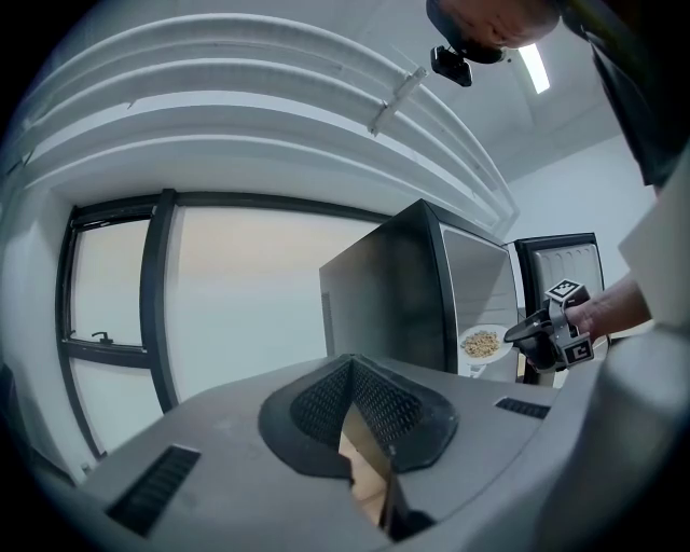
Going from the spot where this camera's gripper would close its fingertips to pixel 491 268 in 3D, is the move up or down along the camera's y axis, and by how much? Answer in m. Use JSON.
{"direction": "up", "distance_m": 0.073}

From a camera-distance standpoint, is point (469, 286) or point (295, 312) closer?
point (469, 286)

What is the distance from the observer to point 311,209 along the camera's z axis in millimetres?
989

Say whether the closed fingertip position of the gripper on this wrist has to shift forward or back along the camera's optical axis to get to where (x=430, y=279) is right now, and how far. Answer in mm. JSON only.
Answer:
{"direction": "forward", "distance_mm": 35}

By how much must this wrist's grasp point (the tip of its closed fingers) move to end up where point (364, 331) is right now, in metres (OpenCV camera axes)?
(0.020, 0.034, 0.137)

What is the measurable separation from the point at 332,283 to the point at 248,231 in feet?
2.43

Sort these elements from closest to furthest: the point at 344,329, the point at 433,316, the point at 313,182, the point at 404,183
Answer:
the point at 433,316, the point at 344,329, the point at 313,182, the point at 404,183

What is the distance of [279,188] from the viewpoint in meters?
0.82

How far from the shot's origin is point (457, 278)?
455 millimetres

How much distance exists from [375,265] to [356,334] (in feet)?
0.42

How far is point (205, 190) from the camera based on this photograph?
67.8cm

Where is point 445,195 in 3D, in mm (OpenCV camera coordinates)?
(923, -754, 1303)

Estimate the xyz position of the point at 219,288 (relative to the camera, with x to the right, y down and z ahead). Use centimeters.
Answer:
(-64.4, 6.3, 69.8)

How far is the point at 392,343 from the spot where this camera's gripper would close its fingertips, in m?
0.10

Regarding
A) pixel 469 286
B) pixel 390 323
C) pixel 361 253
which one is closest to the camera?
pixel 390 323

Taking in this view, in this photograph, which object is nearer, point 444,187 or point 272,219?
point 272,219

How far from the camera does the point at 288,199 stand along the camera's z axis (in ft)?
3.02

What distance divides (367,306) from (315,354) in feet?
2.43

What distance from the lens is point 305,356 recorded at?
32.06 inches

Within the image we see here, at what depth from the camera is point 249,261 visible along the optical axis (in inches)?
31.12

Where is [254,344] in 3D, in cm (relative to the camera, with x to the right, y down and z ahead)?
(-46.2, 34.4, 71.9)

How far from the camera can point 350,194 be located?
3.199 feet

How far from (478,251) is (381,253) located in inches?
8.49

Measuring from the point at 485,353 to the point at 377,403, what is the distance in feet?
1.22

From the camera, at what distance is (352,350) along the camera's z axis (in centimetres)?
28.5

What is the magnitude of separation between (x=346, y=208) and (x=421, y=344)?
3.620ft

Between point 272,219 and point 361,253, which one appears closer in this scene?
point 361,253
